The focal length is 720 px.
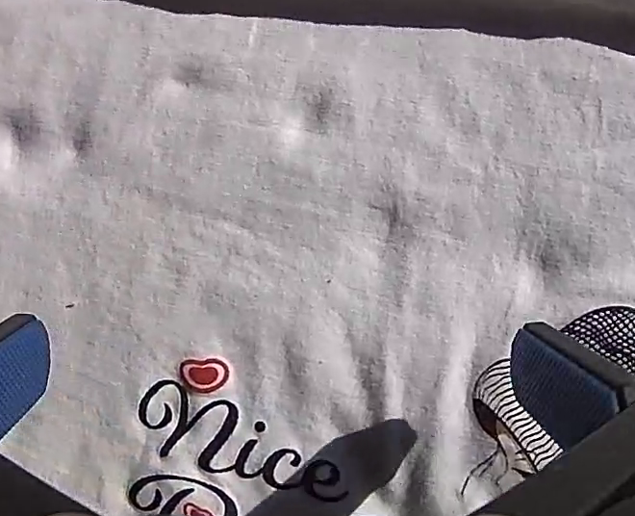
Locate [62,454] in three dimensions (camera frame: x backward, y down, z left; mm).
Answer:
(-207, 63, 77)

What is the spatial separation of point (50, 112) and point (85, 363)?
88 millimetres

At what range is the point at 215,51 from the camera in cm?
21.8

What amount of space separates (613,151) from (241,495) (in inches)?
5.38

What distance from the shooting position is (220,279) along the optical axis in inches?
8.03

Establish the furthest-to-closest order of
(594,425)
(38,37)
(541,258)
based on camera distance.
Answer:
(38,37), (541,258), (594,425)

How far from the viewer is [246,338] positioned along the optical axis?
0.198 metres

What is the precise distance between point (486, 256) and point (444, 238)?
0.012m

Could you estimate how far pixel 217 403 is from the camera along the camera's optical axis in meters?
0.197

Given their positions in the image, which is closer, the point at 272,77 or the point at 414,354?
the point at 414,354

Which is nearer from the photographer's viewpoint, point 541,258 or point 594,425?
point 594,425

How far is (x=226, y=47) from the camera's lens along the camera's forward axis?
0.217m

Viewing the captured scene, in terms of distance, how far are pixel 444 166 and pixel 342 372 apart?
0.062 meters

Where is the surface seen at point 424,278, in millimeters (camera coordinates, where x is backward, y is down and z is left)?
(-189, 6, -28)

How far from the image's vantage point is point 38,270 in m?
0.222

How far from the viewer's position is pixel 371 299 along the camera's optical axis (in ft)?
0.628

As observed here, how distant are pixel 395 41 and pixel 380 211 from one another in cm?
5.1

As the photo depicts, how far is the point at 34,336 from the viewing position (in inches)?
4.91

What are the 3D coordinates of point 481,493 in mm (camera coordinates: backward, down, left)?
(-174, 61, -42)

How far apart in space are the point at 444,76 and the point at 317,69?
38 millimetres

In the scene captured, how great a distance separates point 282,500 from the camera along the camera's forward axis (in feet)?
0.613

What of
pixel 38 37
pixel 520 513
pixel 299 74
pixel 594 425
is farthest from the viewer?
pixel 38 37

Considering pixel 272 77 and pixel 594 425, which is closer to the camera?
pixel 594 425
